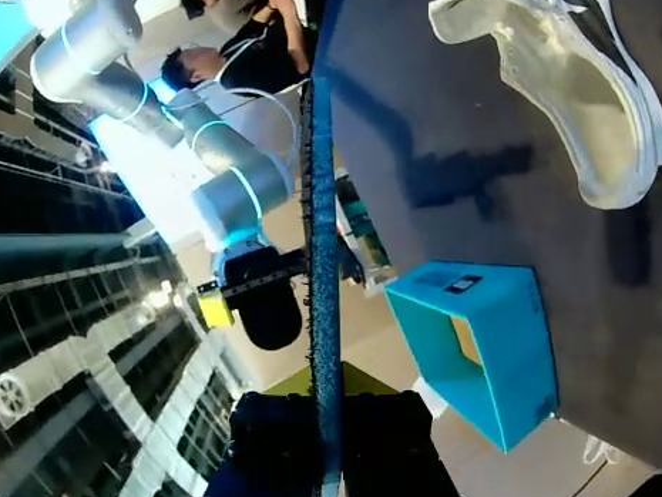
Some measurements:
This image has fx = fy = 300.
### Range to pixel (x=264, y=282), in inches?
11.9 inches.

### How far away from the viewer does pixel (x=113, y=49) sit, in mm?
That's 269 millimetres.

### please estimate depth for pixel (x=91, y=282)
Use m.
4.009 metres or so.

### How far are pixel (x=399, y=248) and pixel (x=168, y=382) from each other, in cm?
About 564.8 centimetres.

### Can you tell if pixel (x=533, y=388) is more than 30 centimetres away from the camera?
yes

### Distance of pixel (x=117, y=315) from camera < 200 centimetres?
no

